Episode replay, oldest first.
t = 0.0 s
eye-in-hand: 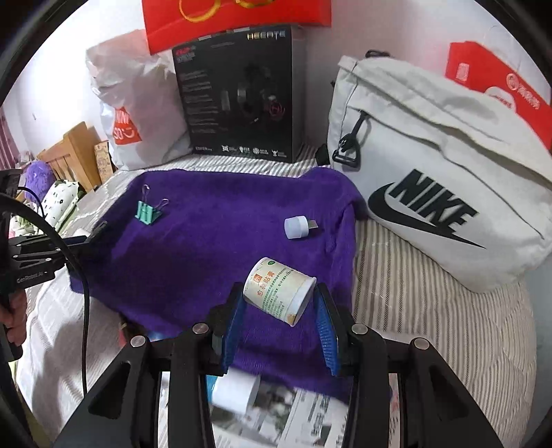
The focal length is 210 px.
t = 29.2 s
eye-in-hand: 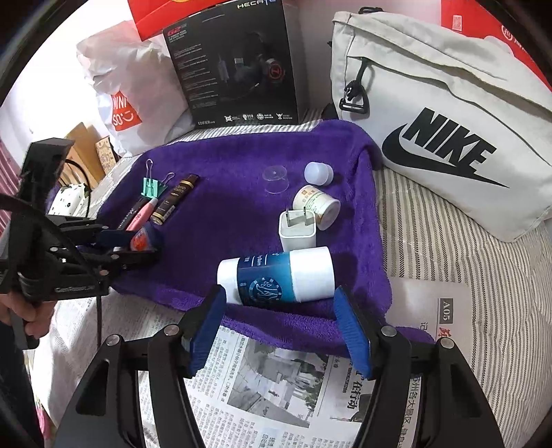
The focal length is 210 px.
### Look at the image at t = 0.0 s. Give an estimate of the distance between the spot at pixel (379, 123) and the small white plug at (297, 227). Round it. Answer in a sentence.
The 3D distance between the spot at pixel (379, 123) and the small white plug at (297, 227) comes to 0.14 metres.

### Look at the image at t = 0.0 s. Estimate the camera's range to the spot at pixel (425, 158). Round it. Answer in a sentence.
The camera sees the spot at pixel (425, 158) at a depth of 0.16 metres.

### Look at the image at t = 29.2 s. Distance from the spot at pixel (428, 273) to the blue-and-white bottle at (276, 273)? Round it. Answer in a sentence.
The straight-line distance between the blue-and-white bottle at (276, 273) and the spot at pixel (428, 273) is 0.13 metres.

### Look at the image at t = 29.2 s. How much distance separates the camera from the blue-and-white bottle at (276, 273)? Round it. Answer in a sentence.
From where the picture was taken, the blue-and-white bottle at (276, 273) is about 0.13 metres away.

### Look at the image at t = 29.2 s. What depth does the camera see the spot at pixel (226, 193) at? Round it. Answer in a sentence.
The distance between the lens and the spot at pixel (226, 193) is 0.23 metres.

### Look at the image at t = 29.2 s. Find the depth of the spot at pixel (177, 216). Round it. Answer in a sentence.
Along the camera's viewing axis, the spot at pixel (177, 216) is 0.22 metres out.

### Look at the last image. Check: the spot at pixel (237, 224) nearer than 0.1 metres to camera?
no

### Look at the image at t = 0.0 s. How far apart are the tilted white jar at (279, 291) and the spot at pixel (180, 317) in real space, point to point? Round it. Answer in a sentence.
Taking depth into account, the tilted white jar at (279, 291) and the spot at pixel (180, 317) are 0.13 metres apart.

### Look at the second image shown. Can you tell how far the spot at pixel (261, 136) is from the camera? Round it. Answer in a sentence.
The range from the camera to the spot at pixel (261, 136) is 0.24 metres.

